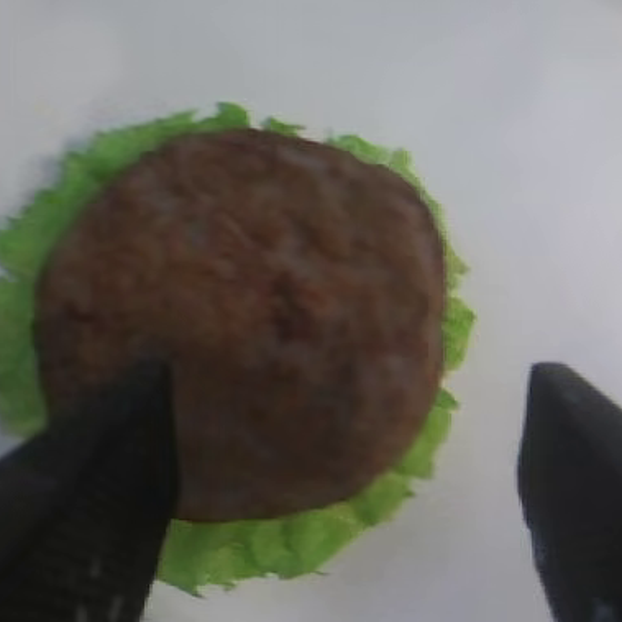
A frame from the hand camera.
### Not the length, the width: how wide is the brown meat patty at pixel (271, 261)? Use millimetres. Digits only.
90

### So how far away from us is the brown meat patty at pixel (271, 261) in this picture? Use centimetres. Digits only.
17.6

